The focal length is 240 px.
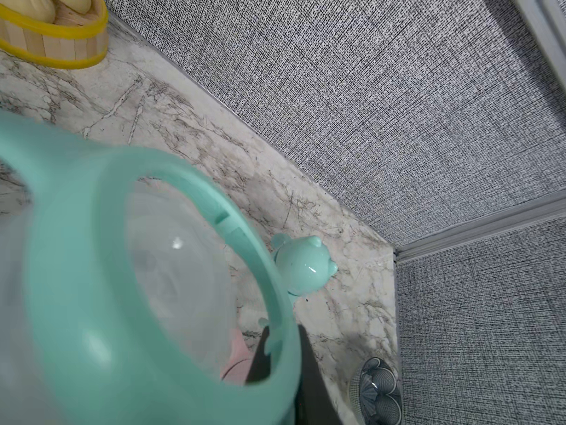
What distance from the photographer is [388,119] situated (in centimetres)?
49.1

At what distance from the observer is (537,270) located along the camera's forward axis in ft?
1.73

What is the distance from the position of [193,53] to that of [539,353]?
89.4 centimetres

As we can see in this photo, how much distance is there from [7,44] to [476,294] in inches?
39.53

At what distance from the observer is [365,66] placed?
44.7cm

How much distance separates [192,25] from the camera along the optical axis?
18.74 inches

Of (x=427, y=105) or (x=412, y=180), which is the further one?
(x=412, y=180)

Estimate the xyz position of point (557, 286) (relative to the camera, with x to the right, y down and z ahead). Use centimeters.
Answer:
(56.4, 14.1, 48.8)

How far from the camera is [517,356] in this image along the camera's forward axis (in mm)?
481

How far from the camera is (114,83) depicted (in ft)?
1.39

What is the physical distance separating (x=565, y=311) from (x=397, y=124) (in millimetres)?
466

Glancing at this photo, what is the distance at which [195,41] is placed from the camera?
1.617 feet

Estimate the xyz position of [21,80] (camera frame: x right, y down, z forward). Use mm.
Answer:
(-378, -178, 339)

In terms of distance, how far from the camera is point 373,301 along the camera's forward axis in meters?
0.60

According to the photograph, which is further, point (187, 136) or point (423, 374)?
point (423, 374)

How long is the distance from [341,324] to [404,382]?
0.921 ft

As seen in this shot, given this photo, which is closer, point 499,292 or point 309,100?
point 309,100
